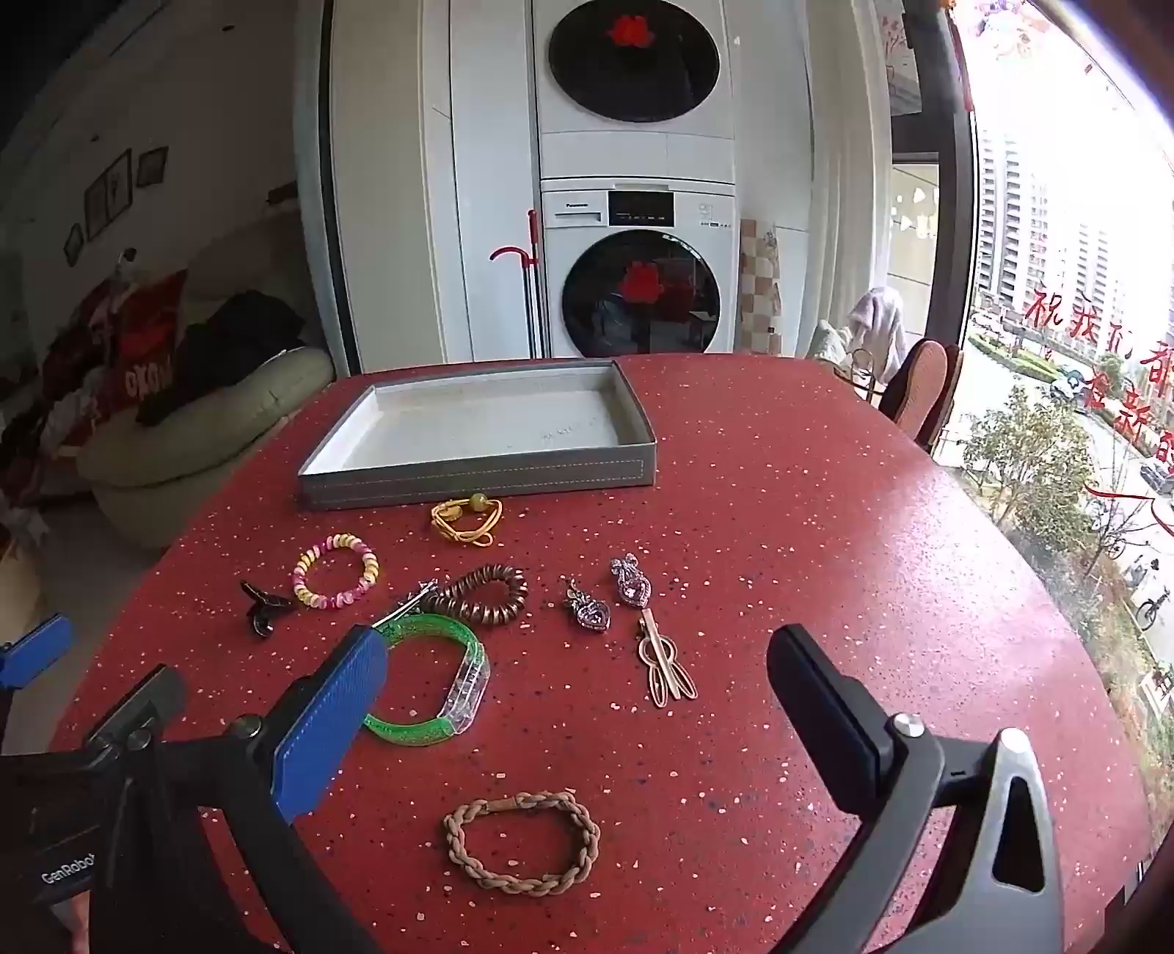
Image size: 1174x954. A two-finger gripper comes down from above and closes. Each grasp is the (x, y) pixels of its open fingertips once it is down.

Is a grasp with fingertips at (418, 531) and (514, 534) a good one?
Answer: Yes

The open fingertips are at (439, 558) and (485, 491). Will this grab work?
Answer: No

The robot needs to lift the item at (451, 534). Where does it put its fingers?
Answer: [[420, 520], [519, 518]]

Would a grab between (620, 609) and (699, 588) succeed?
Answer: No

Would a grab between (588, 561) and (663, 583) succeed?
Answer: No

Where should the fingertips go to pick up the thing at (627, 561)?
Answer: [[584, 582], [669, 566]]

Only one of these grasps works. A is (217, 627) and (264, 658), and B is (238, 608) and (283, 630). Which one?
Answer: B

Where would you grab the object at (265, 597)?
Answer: [[252, 601], [284, 619]]

